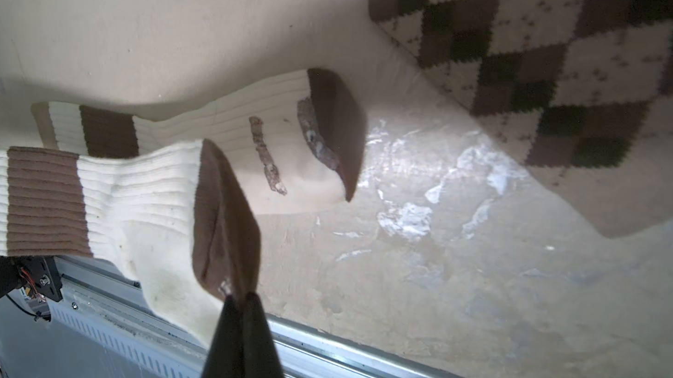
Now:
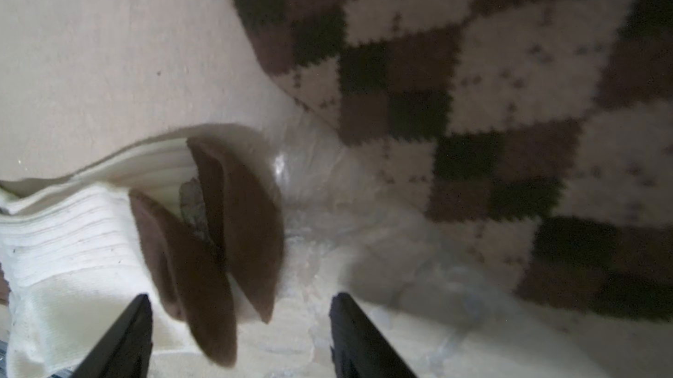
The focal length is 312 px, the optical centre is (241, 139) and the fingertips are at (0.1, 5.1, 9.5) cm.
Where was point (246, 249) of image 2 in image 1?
[344, 144]
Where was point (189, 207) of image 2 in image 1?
[304, 116]
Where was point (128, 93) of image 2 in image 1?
[264, 40]
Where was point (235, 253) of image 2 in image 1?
[338, 145]
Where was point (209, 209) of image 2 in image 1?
[319, 116]
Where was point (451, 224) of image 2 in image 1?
[487, 117]
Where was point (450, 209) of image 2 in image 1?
[487, 106]
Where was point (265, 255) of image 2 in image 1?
[355, 150]
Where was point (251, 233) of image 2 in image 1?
[348, 134]
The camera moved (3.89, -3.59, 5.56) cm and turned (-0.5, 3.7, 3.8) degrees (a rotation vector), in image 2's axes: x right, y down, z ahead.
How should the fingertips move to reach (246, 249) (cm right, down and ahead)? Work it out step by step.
Match in image 1: (344, 144)
Lens distortion: small
Corrected for the turn = (344, 144) rotated by (0.5, -3.7, -3.8) degrees = (322, 135)
Parallax in y = 135 - 249 = -114 px
Pixels from centre = 135 - 139 = -4 px
Depth = (focal length × move down - pixels from centre × move ahead) / parallax = (312 × (-3.59) - (-4) × 5.56) / (-114) = (-1120.08 - (-22.24)) / (-114) = -1097.84 / (-114) = 9.6 cm
Right of the camera ≈ 0.2 cm
Down from the camera ≈ 3.2 cm
Offset = (right, down, depth) - fingertips = (0.2, 3.2, 9.6) - (0.1, 5.1, 9.5) = (0.1, -1.9, 0.1) cm
Between the fingers? maybe
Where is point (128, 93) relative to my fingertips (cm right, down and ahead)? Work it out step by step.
Match in image 1: (264, 40)
Lens distortion: small
Corrected for the turn = (264, 40) rotated by (0.5, -3.7, -3.8) degrees = (237, 37)
Parallax in x = 237 - 128 = 109 px
Pixels from centre = 237 - 241 = -4 px
Depth = (focal length × move right - pixels from centre × move ahead) / parallax = (312 × 3.89 - (-4) × 5.56) / 109 = (1213.68 - (-22.24)) / 109 = 1235.92 / 109 = 11.3 cm
Right of the camera = (x - centre x) × depth / focal length = (128 - 241) × 11.3 / 312 = -4.1 cm
Down from the camera = (y - centre y) × depth / focal length = (93 - 139) × 11.3 / 312 = -1.7 cm
Offset = (right, down, depth) - fingertips = (-4.1, -1.7, 11.3) - (0.1, 5.1, 9.5) = (-4.2, -6.8, 1.8) cm
Between the fingers? no
